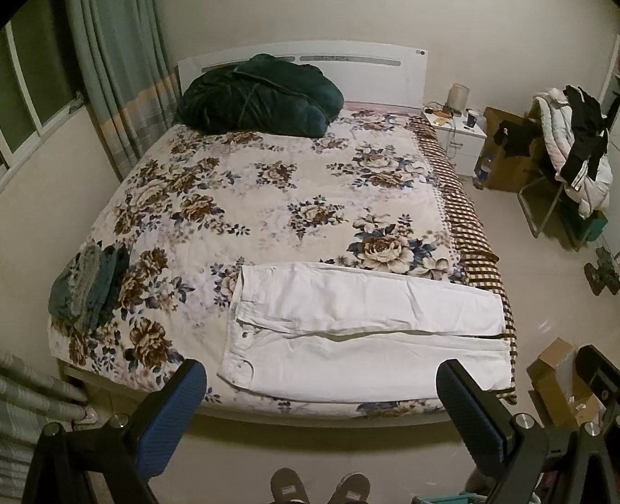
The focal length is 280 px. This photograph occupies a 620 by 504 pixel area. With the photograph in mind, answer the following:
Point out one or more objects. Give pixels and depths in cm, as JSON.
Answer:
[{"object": "floral bed", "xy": [272, 197], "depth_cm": 136.8}, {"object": "dark green quilt", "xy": [258, 96], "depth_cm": 172.0}]

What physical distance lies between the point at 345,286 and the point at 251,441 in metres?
0.909

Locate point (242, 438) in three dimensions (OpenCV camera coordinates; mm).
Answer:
(-349, 910, 1141)

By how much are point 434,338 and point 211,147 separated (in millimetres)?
1716

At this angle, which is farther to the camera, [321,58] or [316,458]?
[321,58]

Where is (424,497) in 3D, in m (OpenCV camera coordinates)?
(0.571, 1.211, 0.909)

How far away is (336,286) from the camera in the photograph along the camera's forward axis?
40.23 inches

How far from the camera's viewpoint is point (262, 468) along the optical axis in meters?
1.045

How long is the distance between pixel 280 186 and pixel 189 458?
1497mm

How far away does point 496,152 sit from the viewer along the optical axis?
205.5 cm

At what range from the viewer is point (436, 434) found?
3.697ft

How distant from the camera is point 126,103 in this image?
5.370 ft

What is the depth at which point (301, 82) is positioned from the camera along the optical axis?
5.920ft

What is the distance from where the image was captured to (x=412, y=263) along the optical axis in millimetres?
1075

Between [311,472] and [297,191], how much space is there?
4.579 ft

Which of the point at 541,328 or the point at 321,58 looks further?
the point at 321,58

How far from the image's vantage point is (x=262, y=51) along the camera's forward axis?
6.560 ft

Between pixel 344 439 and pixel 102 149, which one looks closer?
pixel 344 439
